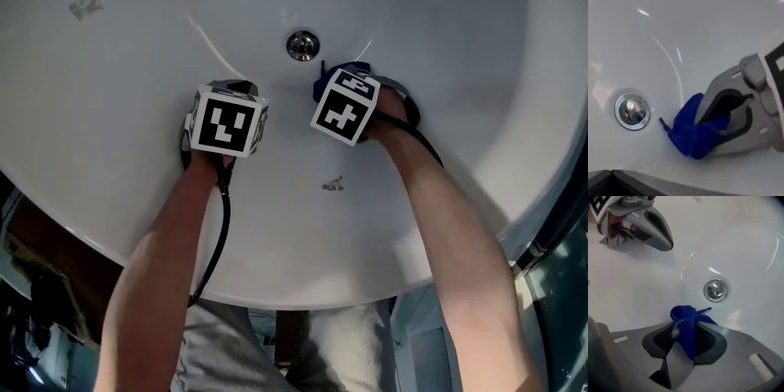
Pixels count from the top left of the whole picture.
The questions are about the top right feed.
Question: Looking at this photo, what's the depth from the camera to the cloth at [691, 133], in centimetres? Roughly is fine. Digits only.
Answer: 22

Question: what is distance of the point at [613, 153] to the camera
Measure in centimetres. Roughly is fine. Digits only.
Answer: 19

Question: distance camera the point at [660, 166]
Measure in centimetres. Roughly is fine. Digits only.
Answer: 24

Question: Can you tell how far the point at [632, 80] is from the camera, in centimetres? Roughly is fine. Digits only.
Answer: 26

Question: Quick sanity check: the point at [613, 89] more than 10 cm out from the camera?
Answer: yes

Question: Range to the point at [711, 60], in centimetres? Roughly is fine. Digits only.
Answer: 31

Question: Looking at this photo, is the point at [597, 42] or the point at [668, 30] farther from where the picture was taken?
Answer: point at [668, 30]

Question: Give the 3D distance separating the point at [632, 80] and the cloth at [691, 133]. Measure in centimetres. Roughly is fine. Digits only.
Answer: 14

